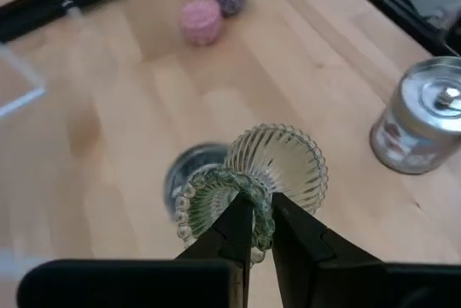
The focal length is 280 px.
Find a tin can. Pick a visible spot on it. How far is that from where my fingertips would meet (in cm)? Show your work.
Where the fingertips would meet: pixel (258, 205), depth ~ 11.0 cm
Tin can: pixel (427, 124), depth ~ 23.0 cm
Forward = object depth - fingertip depth = 23.0 - 11.0 = 12.0 cm
Right of the fingertips ~ 15.3 cm
Down from the fingertips ~ -4.7 cm
Straight-line distance = sqrt(forward**2 + right**2 + down**2) = sqrt(12.0**2 + 15.3**2 + (-4.7)**2) = 20.0 cm
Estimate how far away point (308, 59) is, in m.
0.377
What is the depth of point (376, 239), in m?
0.273
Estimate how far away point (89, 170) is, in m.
0.357
